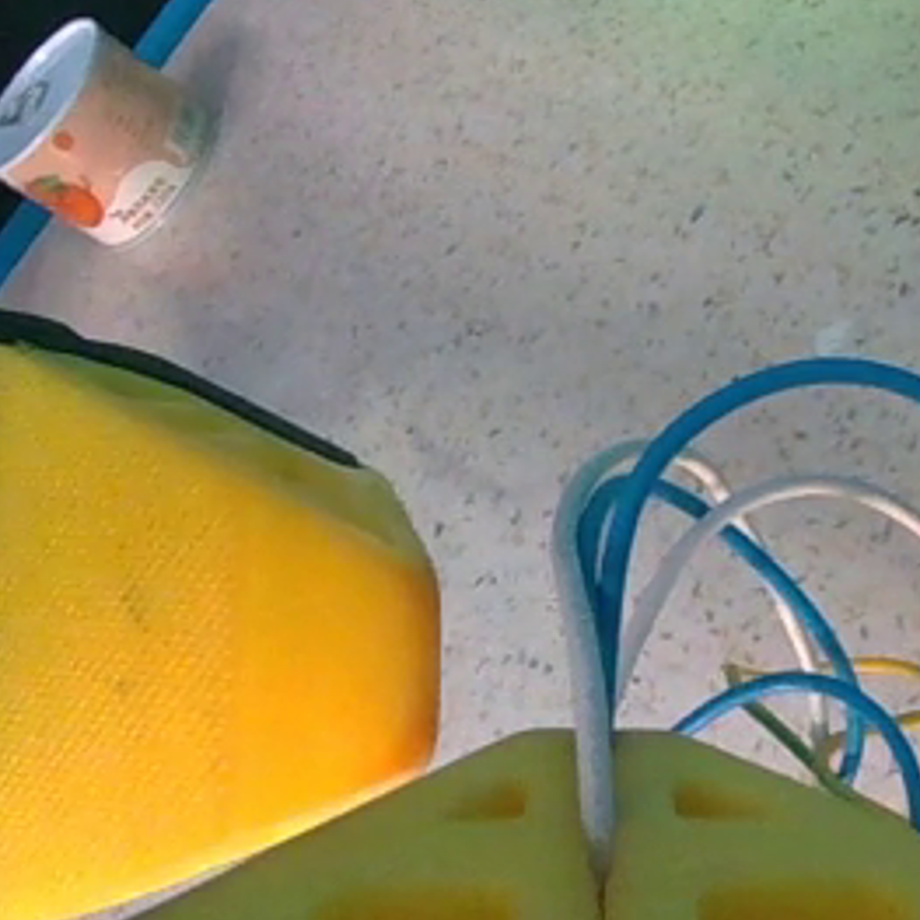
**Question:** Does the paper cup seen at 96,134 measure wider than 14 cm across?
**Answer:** Nope.

